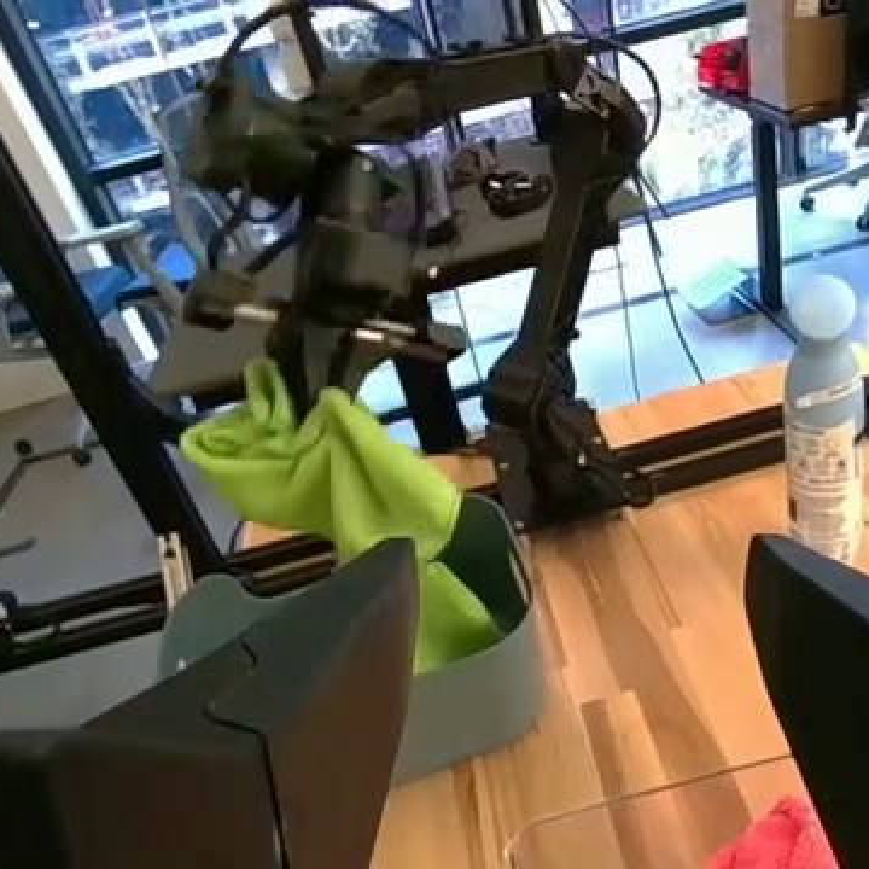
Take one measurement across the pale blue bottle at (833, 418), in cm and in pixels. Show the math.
True size ≈ 5.6 cm
Opposite edges: (785, 418), (862, 418)
Size in pixels = 862 - 785 = 77 px
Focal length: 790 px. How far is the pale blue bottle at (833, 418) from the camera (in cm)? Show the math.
Distance from the camera = focal length · true size / size in pixels = 790 · 5.6 / 77 = 57.5 cm
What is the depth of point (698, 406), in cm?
91.4
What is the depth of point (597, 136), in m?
0.694
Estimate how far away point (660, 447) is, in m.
0.845
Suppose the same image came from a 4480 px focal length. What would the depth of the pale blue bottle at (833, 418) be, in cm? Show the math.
Distance from the camera = focal length · true size / size in pixels = 4480 · 5.6 / 77 = 325.8 cm
